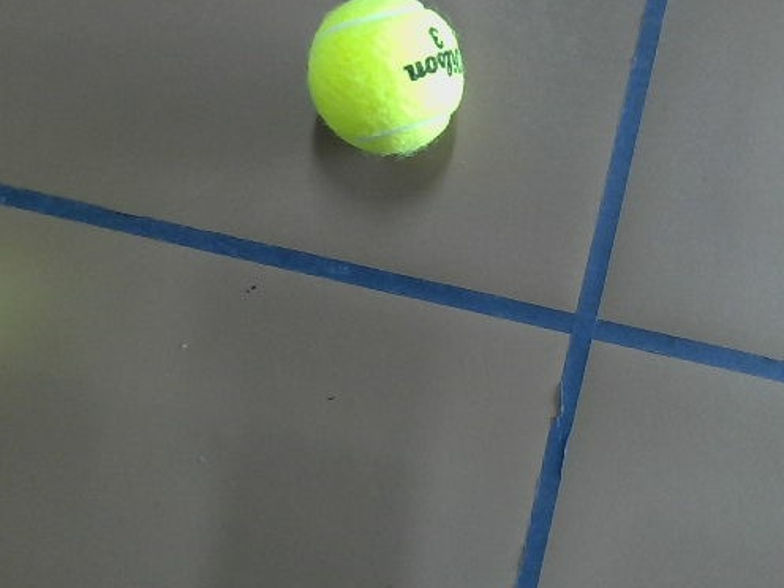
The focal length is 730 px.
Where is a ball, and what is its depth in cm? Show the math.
Pixel: (384, 73)
Edges: (314, 37), (455, 107)
Apparent size = sqrt((455 - 314)^2 + (107 - 37)^2) = 157 px
Real size ≈ 6.6 cm
Distance = focal length * real size / apparent size = 730 * 6.6 / 157 = 30.7 cm
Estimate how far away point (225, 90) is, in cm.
35.9
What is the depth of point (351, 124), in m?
0.306
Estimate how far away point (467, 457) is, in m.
0.347
